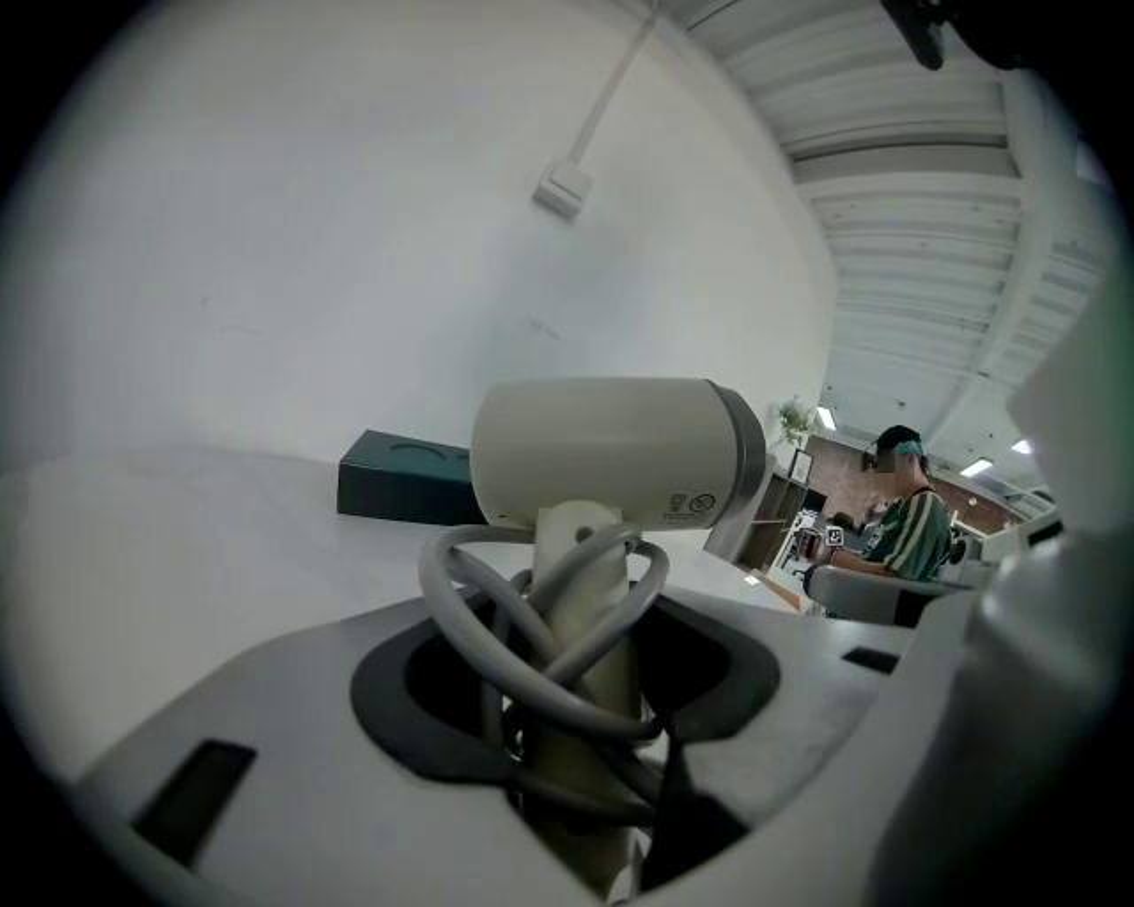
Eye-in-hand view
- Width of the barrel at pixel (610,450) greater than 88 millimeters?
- No.
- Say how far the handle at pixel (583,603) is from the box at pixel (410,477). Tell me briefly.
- Around 286 millimeters, point to point.
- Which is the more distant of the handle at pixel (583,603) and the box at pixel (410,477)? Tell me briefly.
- I'd go with the box.
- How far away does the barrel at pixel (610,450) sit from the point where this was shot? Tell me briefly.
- Roughly 102 millimeters.
